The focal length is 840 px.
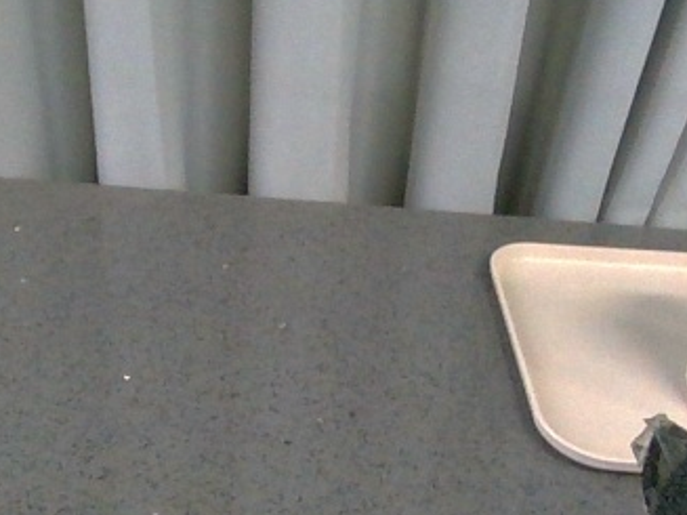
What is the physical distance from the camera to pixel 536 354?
1.764ft

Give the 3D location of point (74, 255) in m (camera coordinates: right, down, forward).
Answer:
(-0.198, -0.002, 0.599)

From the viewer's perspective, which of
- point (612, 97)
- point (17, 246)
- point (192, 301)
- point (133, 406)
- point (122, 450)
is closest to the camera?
point (122, 450)

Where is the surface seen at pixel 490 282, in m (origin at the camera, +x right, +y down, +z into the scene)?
(0.101, 0.018, 0.611)

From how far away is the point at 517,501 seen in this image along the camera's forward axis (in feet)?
1.397

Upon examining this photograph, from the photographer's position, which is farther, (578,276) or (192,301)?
(578,276)

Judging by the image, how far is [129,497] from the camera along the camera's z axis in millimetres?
397

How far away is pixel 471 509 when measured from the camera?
418 mm

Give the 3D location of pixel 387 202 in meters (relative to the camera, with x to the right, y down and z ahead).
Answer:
(0.036, -0.047, 0.739)

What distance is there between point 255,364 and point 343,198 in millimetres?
246

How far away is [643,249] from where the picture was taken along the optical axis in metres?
0.680

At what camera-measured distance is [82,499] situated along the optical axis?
39.2 centimetres

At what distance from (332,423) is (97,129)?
0.348 m

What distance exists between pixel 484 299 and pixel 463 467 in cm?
17.3

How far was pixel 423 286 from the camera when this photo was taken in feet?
1.970

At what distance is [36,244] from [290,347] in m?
0.225

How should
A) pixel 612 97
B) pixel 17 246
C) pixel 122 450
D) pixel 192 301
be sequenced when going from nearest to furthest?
pixel 122 450 < pixel 192 301 < pixel 17 246 < pixel 612 97

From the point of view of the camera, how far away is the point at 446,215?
70.6 centimetres

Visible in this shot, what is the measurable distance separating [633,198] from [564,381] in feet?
0.798

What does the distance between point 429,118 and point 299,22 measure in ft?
0.424

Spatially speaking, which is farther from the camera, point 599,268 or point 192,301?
point 599,268

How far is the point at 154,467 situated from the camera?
0.416 m

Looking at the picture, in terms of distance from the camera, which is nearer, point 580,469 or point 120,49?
point 580,469
